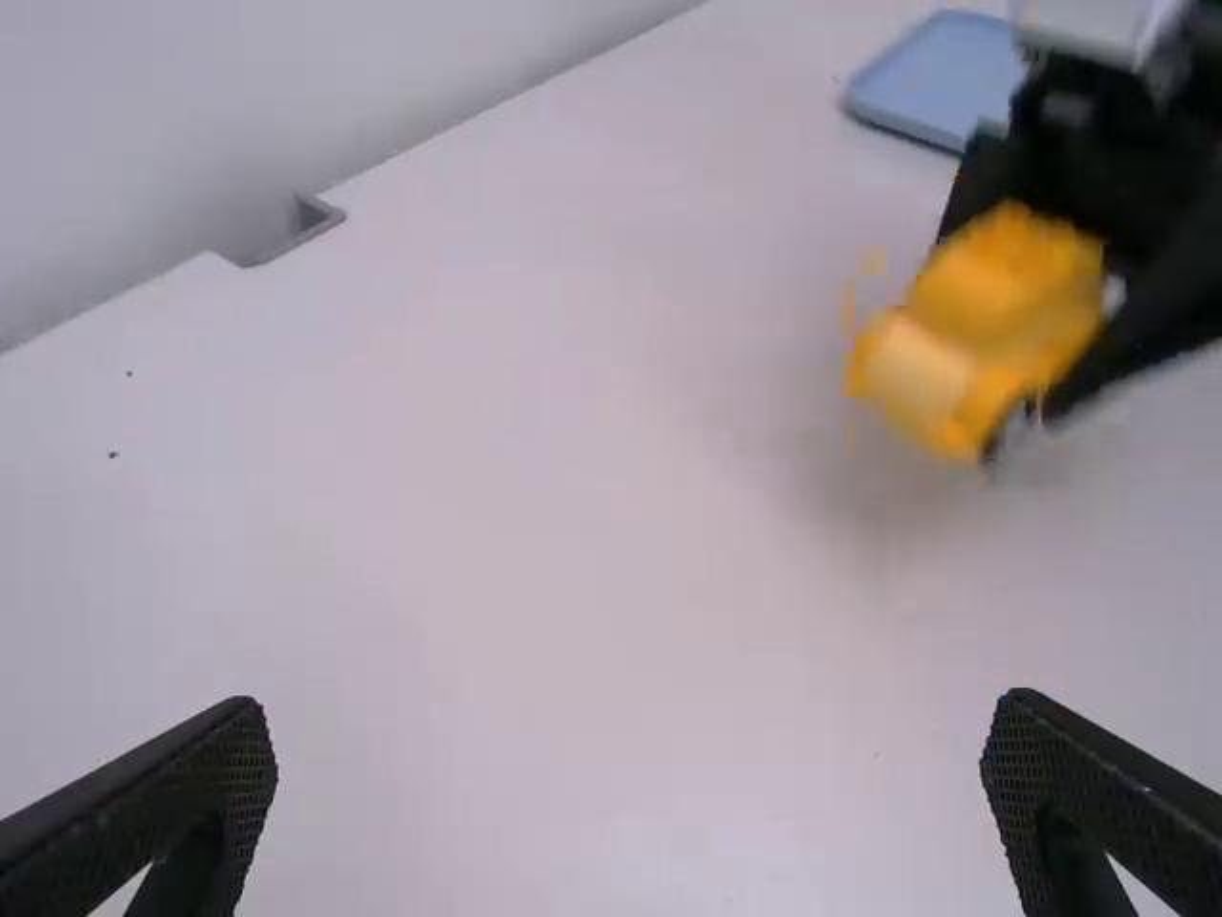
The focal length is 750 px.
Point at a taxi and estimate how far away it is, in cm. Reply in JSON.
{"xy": [982, 335], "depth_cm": 22.6}
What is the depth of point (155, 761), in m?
0.073
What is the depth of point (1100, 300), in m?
0.249
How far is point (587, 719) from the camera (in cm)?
23.8
